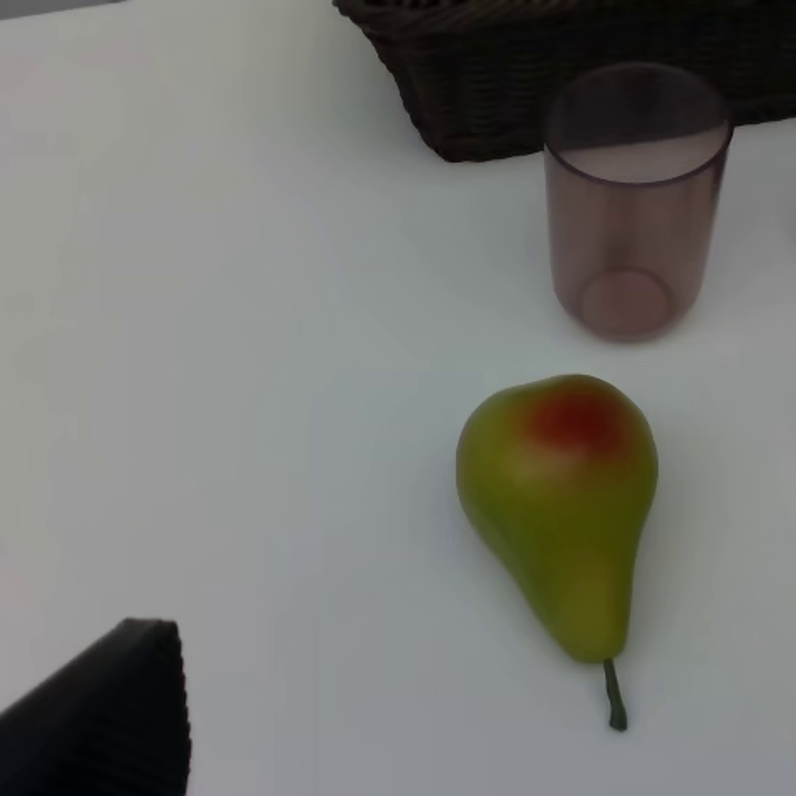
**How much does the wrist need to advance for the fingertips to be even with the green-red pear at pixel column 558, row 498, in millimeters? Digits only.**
192

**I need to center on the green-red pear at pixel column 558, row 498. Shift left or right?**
right

